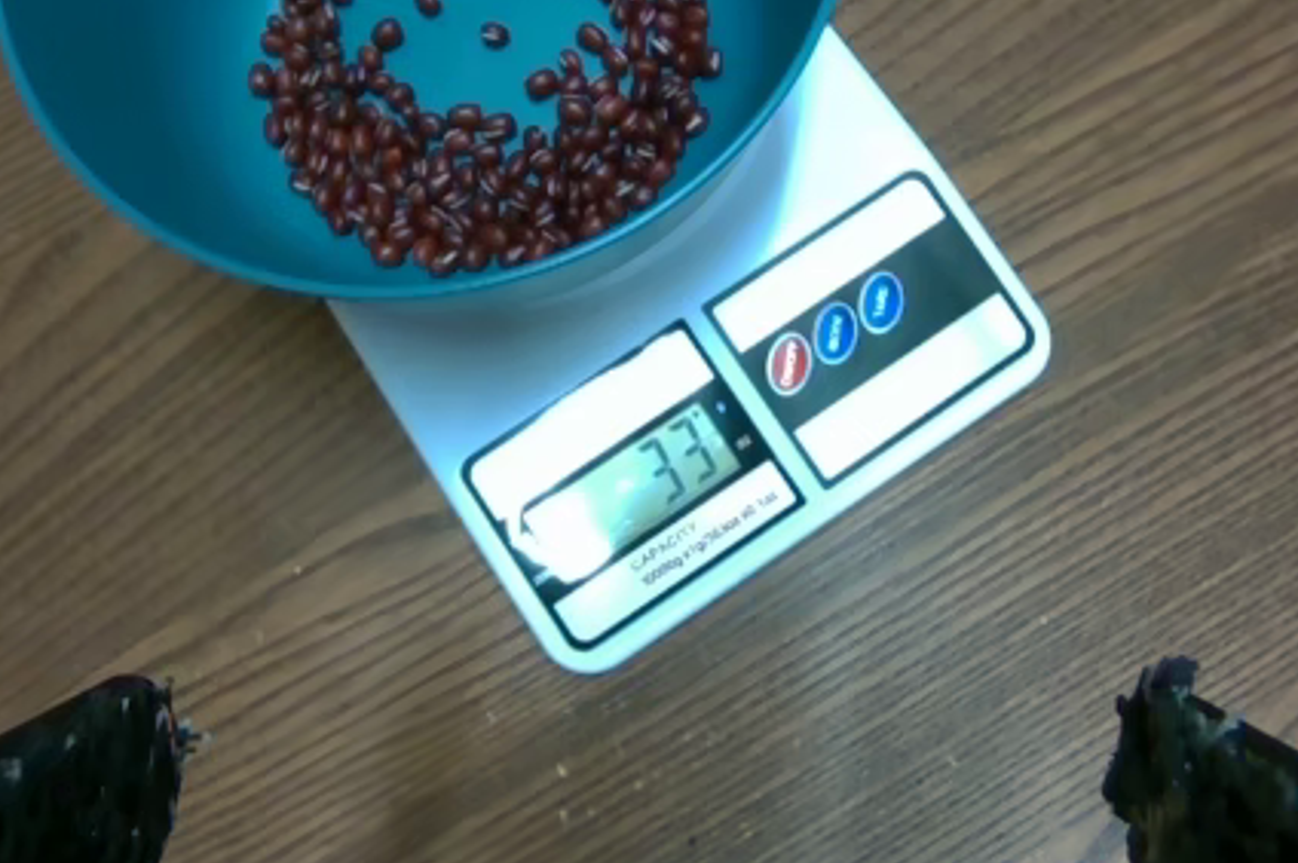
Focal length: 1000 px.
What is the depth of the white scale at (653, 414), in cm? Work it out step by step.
Actual span ≈ 15.2 cm
Edge pixels: (450, 501), (953, 186)
Apparent span = √((953 − 450)² + (501 − 186)²) = 593 px
Depth = focal length × actual span / apparent span = 1000 × 15.2 / 593 = 25.6 cm
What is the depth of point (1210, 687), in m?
0.250
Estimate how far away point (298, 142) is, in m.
0.240
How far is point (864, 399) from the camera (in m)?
0.252
